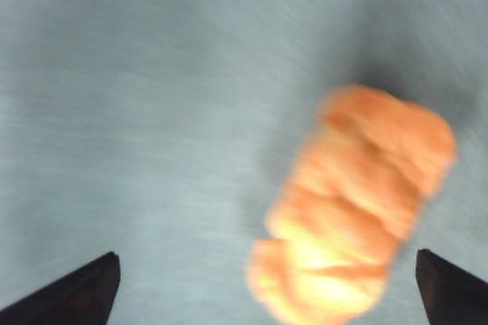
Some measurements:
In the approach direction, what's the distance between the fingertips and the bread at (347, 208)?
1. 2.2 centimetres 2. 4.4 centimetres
2
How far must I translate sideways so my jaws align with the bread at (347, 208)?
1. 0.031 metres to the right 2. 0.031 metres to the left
1
